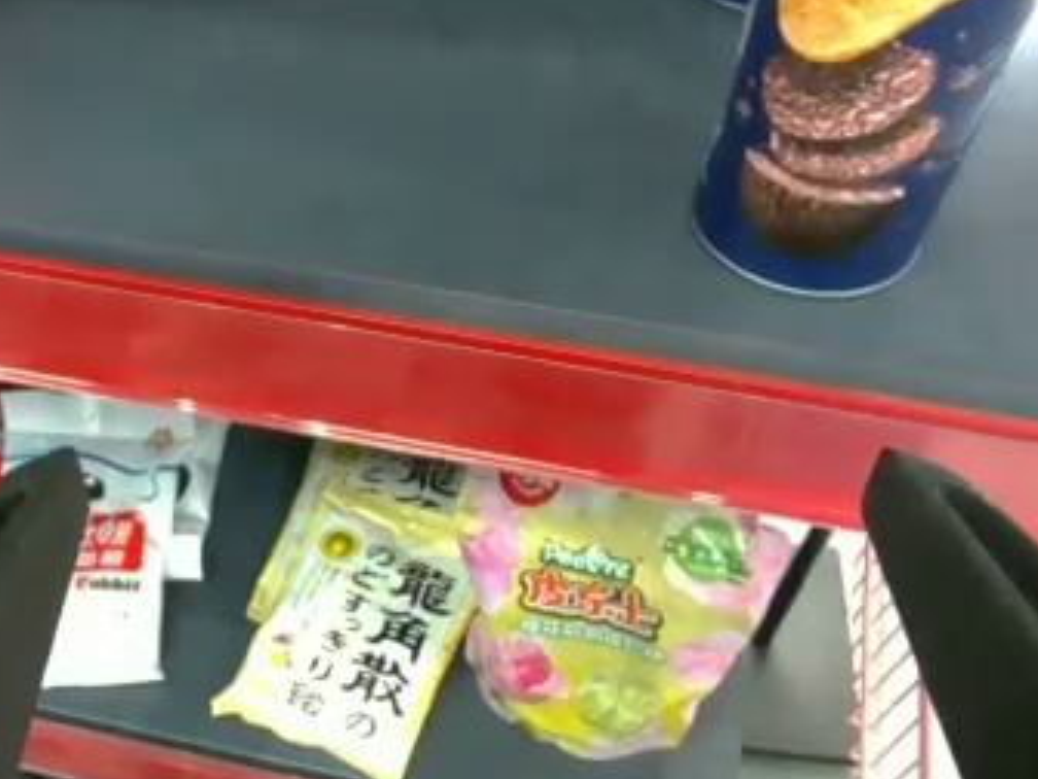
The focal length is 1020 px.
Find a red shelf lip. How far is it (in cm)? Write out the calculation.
Position in the image: (653, 425)
Edge pixels: (245, 419), (265, 297)
Apparent span = √((265 − 245)² + (419 − 297)²) = 124 px
Physical span ≈ 3.8 cm
Depth = focal length × physical span / apparent span = 1020 × 3.8 / 124 = 31.3 cm
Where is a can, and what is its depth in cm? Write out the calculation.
Position in the image: (878, 38)
Edge pixels: (733, 75), (968, 141)
Apparent span = √((968 − 733)² + (141 − 75)²) = 244 px
Physical span ≈ 5.9 cm
Depth = focal length × physical span / apparent span = 1020 × 5.9 / 244 = 24.7 cm
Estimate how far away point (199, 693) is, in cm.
67.1
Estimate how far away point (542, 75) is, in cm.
35.7
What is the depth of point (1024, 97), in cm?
34.1
